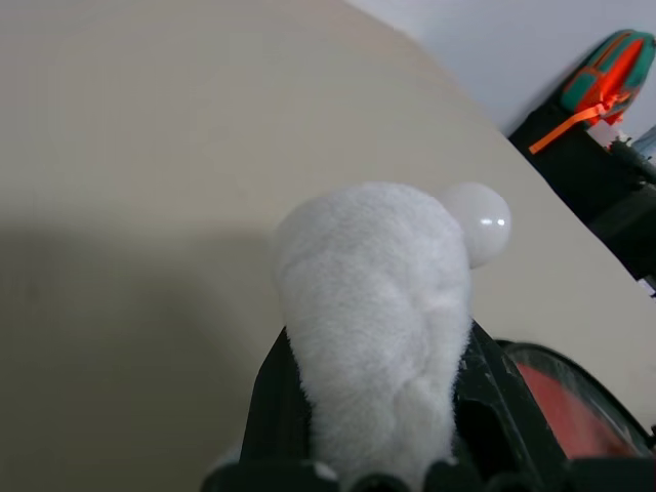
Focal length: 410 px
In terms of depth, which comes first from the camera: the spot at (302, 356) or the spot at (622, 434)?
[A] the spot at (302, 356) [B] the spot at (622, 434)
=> A
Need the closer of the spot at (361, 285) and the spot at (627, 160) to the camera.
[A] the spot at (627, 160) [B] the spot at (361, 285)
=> B
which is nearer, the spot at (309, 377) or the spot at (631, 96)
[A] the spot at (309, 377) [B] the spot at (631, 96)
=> A
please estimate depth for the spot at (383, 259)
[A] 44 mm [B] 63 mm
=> B
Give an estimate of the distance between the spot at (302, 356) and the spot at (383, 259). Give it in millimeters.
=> 19 mm.
